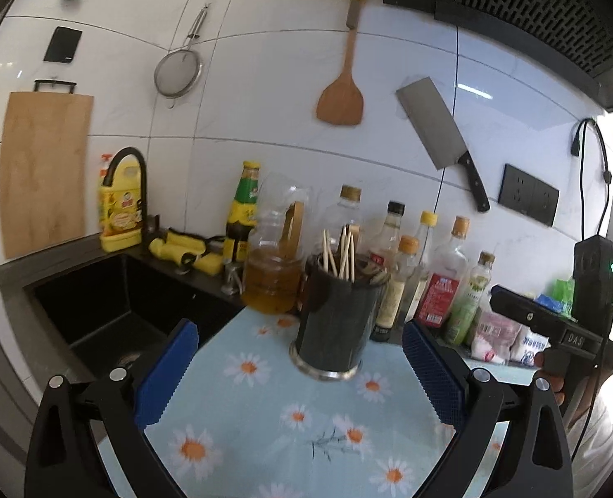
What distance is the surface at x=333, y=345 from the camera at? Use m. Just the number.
0.322
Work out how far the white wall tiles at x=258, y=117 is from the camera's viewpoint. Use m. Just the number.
0.518
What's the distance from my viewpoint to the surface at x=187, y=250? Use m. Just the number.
0.569
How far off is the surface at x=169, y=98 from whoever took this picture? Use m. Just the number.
0.535
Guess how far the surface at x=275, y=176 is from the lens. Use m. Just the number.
0.544
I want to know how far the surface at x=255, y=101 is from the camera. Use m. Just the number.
0.509
